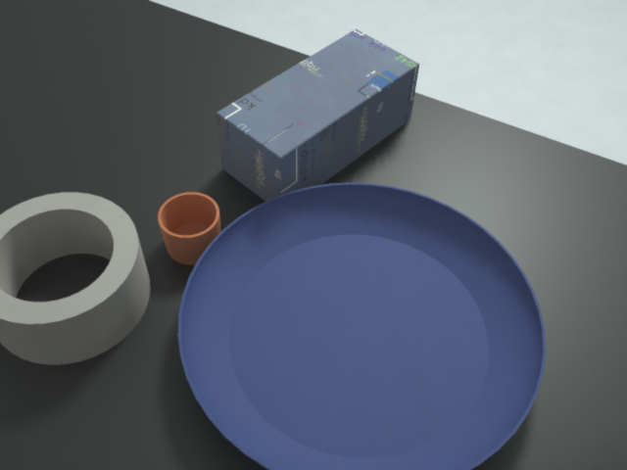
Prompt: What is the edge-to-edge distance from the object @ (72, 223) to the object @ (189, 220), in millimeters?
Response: Roughly 18 mm

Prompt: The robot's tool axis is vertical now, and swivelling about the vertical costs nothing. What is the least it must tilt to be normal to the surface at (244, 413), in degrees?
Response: Roughly 27 deg

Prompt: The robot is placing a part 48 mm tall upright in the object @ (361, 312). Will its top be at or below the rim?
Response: Nope

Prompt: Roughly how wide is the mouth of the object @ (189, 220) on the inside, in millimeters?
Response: Roughly 39 mm

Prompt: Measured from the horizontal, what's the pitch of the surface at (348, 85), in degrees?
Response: Roughly 0 deg

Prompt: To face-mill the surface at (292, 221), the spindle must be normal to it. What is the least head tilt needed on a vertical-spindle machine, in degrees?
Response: Roughly 33 deg

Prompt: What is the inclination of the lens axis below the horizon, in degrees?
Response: Roughly 50 deg

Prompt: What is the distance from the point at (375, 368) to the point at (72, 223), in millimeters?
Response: Roughly 229 mm

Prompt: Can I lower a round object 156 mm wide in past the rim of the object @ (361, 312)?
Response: Yep

